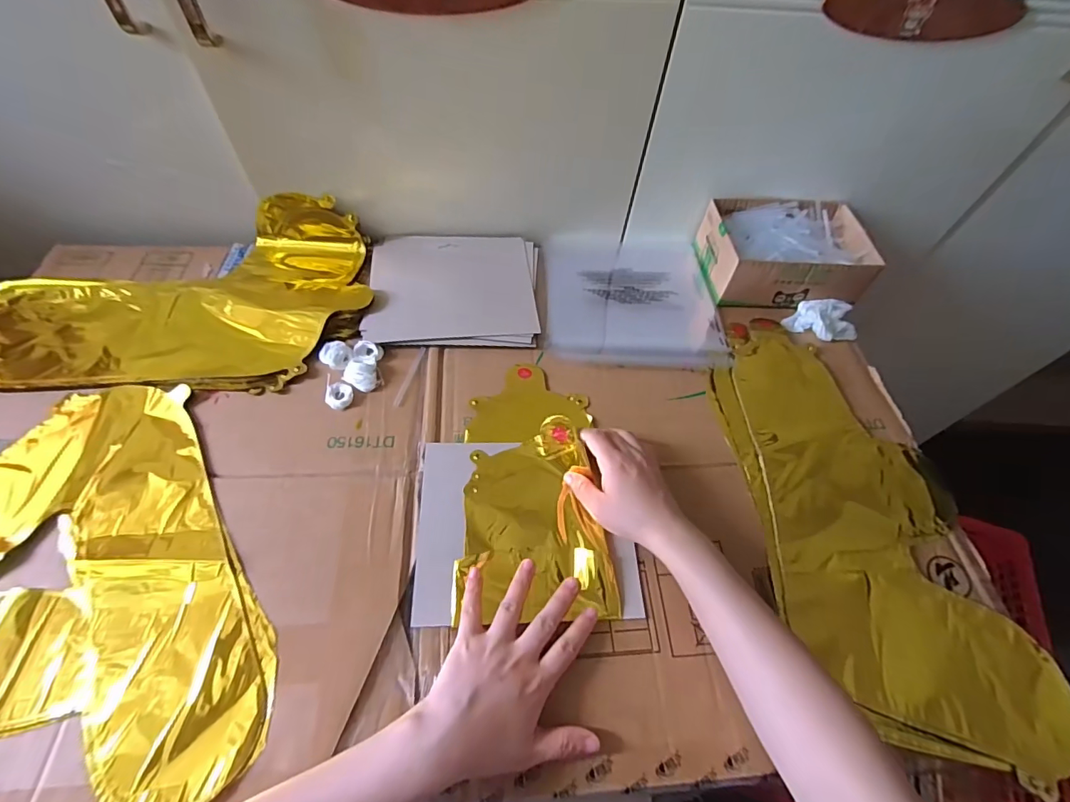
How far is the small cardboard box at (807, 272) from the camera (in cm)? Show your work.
Edge pixels: (695, 256), (881, 256)
Physical size ≈ 23.4 cm
Size in the image = 881 - 695 = 186 px
Focal length ≈ 480 px
Distance = focal length * physical size / size in the image = 480 * 23.4 / 186 = 60.4 cm
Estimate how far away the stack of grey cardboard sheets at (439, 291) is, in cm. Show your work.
Edge pixels: (359, 326), (540, 329)
Physical size ≈ 21.8 cm
Size in the image = sqrt((540 - 359)^2 + (329 - 326)^2) = 181 px
Distance = focal length * physical size / size in the image = 480 * 21.8 / 181 = 57.8 cm
